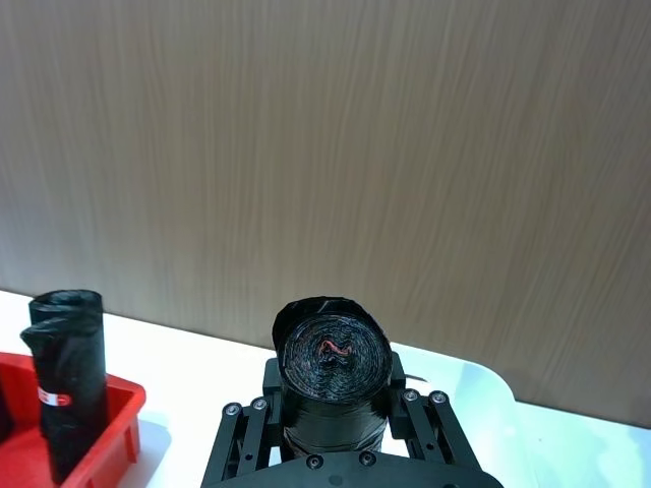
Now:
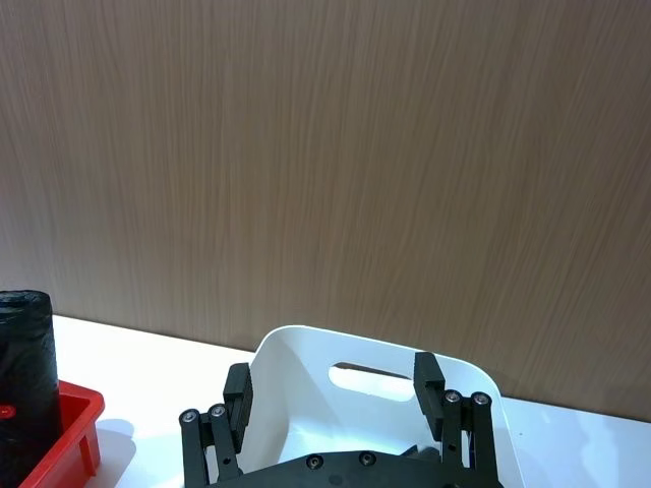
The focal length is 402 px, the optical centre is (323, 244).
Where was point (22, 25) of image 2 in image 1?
[77, 44]
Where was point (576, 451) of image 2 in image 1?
[597, 460]
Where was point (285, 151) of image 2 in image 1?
[316, 161]
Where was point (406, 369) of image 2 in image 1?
[430, 373]
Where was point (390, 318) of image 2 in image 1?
[413, 323]
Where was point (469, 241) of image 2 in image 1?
[493, 250]
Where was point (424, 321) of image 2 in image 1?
[447, 326]
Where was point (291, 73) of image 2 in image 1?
[324, 88]
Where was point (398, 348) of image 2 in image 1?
[421, 352]
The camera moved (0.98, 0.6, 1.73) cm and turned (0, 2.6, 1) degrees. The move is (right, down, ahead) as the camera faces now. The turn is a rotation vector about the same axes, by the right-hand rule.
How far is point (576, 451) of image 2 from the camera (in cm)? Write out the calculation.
Same point in image 1: (597, 460)
Lens distortion: small
Without the rotation = (597, 460) rotated by (0, -2.6, -1) degrees = (575, 449)
Shift in y = 449 − 451 = -2 px, too small to triangulate
Depth by eye ≈ 41.3 cm
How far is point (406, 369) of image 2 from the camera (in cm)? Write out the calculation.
Same point in image 1: (430, 373)
Lens distortion: small
Without the rotation = (430, 373) rotated by (0, -2.6, -1) degrees = (413, 370)
Shift in x = 413 − 406 = 7 px, too small to triangulate
Depth by eye ≈ 35.5 cm
